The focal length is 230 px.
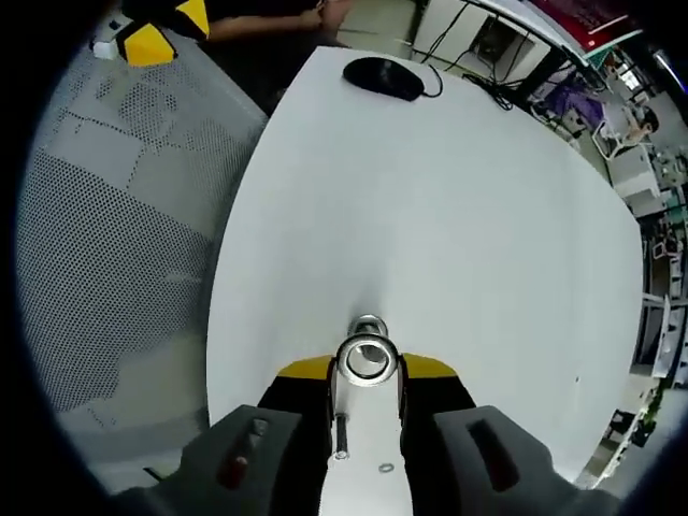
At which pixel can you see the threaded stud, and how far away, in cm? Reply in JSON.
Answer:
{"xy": [369, 321], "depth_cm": 20.4}

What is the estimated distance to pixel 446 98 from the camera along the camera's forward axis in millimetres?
265

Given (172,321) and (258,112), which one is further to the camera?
(258,112)

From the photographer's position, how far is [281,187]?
0.224m

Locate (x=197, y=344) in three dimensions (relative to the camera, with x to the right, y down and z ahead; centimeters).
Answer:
(-19.5, 10.6, 20.8)

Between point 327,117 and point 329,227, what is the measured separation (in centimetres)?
14.4

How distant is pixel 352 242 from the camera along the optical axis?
223 mm

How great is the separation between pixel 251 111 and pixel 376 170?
17.5 centimetres

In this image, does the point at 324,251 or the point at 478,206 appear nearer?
the point at 324,251

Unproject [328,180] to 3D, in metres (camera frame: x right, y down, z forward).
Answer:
(-0.032, -0.081, 0.229)

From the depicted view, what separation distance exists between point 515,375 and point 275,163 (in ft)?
1.318

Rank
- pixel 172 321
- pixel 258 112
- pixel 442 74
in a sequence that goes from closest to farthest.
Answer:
pixel 172 321 → pixel 258 112 → pixel 442 74

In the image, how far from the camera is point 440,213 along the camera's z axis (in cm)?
23.6

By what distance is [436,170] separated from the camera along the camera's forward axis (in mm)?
243

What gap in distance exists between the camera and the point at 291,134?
233 mm

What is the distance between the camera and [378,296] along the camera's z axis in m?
0.218

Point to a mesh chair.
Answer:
[118,215]

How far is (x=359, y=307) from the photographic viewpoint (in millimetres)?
215

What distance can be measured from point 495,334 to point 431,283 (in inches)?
4.30

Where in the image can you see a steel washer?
(346, 366)
